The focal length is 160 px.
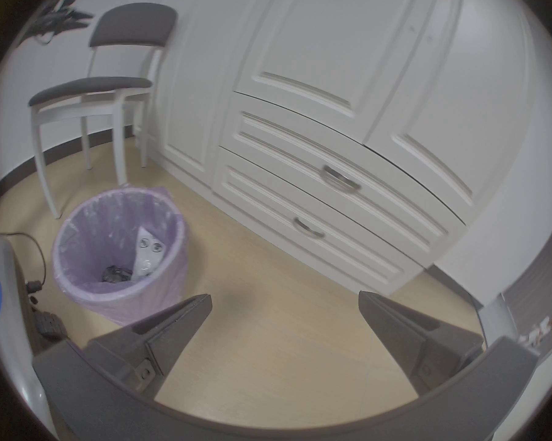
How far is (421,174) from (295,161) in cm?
32.9

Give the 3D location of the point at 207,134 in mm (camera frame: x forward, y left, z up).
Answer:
(491, 245, 302)

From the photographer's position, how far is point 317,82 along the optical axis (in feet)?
0.961

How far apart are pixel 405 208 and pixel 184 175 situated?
825mm

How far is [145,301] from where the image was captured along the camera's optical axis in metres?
0.169

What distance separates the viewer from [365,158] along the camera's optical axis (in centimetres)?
33.0

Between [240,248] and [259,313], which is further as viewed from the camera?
[240,248]

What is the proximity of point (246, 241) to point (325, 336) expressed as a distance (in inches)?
16.27

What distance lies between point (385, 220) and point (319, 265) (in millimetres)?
281

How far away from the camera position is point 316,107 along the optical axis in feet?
1.062

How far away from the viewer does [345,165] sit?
36.0 centimetres

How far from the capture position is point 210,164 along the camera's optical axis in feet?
1.790

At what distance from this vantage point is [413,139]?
0.855 feet

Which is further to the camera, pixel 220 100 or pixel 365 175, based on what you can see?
pixel 220 100

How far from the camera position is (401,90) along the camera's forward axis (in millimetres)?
222

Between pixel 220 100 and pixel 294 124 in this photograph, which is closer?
pixel 294 124

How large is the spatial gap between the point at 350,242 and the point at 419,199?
0.760ft

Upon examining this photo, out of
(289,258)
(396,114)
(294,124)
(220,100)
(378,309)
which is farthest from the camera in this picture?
(289,258)

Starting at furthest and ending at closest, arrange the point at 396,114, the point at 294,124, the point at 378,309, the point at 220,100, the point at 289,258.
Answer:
the point at 289,258
the point at 220,100
the point at 294,124
the point at 396,114
the point at 378,309

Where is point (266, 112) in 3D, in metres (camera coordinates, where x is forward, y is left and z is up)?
(0.377, 0.026, 0.292)

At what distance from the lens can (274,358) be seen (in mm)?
316

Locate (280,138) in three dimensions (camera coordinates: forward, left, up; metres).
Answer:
(0.394, -0.012, 0.221)

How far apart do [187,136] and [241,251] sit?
1.620 feet
